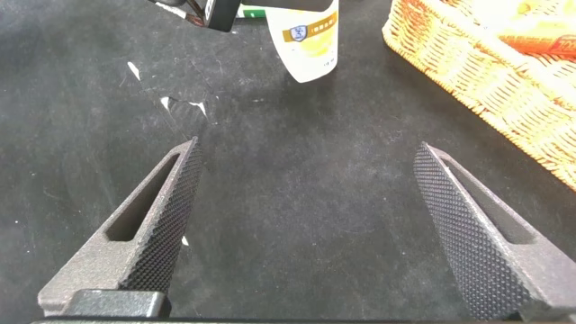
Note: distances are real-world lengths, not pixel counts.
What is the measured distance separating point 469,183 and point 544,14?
25.8 centimetres

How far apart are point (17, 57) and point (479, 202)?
50.8 cm

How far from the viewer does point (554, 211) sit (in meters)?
0.218

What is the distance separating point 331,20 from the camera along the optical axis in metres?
0.235

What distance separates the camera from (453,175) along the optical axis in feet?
0.325

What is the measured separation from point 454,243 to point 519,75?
17.3 cm

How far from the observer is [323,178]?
256 mm

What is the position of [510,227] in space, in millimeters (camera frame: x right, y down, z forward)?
(64, 18, 82)

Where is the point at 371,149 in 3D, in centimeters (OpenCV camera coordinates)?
(7.6, -1.3, 25.9)

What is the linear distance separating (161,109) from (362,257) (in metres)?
0.245

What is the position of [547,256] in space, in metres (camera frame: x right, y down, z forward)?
(0.065, 0.023, 0.072)

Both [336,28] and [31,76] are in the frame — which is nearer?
[336,28]

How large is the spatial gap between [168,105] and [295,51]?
148 mm

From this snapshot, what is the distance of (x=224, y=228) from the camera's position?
0.825 feet

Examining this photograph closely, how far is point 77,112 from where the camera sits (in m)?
0.321

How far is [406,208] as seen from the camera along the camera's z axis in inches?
9.28

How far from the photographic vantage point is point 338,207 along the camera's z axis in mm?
244

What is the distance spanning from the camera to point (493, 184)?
23.2 cm

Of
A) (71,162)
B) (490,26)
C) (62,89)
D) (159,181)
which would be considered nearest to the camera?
(159,181)

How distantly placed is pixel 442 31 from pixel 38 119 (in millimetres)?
418

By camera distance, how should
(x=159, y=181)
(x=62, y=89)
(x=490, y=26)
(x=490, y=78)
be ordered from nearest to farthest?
(x=159, y=181)
(x=490, y=78)
(x=490, y=26)
(x=62, y=89)

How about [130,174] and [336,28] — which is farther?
[130,174]
